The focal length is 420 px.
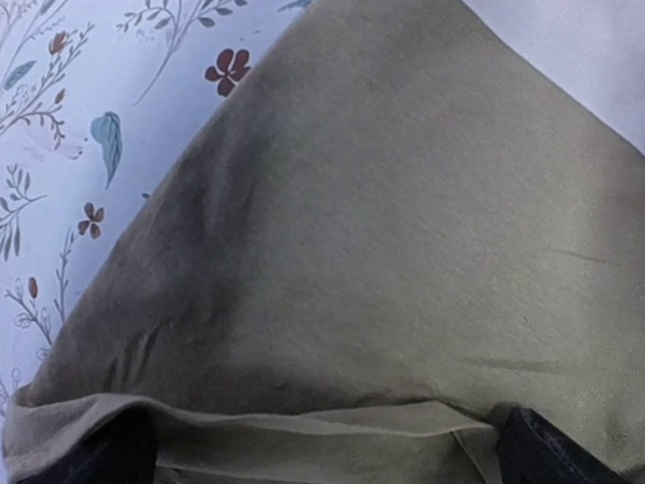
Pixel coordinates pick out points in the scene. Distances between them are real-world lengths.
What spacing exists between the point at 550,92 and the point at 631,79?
3.0 centimetres

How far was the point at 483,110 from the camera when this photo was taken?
0.106 m

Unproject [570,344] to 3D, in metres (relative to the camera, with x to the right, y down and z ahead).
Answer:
(0.064, 0.027, 0.095)

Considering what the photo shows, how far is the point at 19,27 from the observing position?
15.5 cm

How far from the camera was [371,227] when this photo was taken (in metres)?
0.107

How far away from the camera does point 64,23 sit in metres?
0.147

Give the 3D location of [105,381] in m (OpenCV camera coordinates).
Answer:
(-0.066, 0.043, 0.113)

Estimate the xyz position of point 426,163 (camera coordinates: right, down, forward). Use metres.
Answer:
(0.027, -0.020, 0.108)

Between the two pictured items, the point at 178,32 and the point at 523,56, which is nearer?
the point at 523,56

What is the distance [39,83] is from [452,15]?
0.538 feet

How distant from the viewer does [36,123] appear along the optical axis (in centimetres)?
14.2

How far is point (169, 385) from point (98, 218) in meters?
0.061

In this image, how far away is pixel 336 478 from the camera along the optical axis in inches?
3.91

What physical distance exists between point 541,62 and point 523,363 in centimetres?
8.4

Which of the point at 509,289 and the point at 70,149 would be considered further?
the point at 70,149

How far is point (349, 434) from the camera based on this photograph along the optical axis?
98 mm

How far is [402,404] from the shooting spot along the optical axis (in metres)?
0.097

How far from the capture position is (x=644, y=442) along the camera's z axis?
3.42 inches

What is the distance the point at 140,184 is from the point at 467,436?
12.0cm

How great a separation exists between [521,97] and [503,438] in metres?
0.092

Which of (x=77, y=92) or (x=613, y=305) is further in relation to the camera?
(x=77, y=92)
